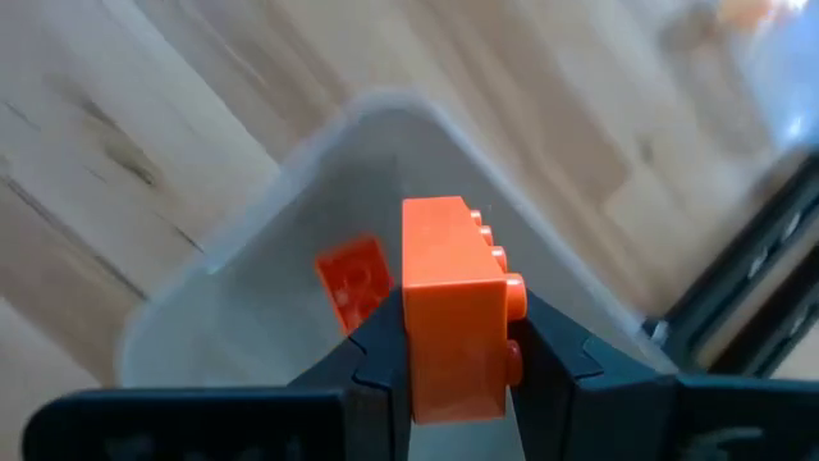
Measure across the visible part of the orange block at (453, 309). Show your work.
True size ≈ 2.5 cm
Endpoints: (403, 312), (526, 305)
Size in the image = √((526 − 403)² + (312 − 305)²) = 123 px
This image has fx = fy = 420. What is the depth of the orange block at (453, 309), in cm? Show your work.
Distance from the camera = focal length × true size / size in the image = 420 × 2.5 / 123 = 8.5 cm
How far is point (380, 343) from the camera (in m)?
0.073
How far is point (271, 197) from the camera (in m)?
0.214
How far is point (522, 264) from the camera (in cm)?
25.0
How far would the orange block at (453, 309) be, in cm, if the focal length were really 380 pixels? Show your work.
Distance from the camera = focal length × true size / size in the image = 380 × 2.5 / 123 = 7.7 cm
